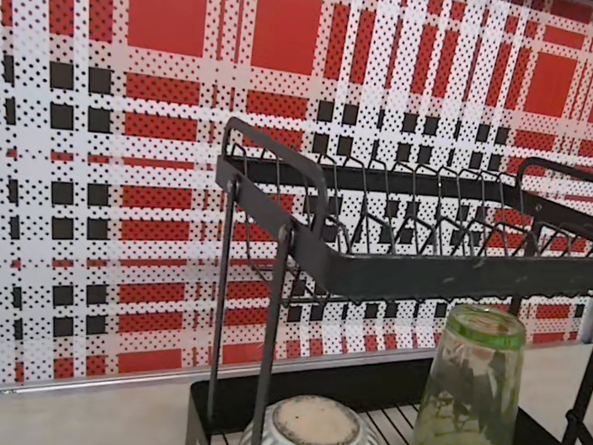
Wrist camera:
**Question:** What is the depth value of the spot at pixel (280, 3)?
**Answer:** Roughly 58.5 cm.

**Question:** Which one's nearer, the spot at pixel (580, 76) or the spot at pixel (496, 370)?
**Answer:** The spot at pixel (496, 370).

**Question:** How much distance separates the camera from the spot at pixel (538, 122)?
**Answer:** Roughly 73.4 cm.

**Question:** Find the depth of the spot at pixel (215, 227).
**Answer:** Roughly 63.9 cm.

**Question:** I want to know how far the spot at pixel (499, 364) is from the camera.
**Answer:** Roughly 39.1 cm.

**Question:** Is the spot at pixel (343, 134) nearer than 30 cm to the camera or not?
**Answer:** No.

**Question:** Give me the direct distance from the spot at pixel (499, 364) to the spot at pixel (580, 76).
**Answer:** Roughly 49.5 cm.

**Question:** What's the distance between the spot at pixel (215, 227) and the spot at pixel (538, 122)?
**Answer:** Roughly 44.0 cm.

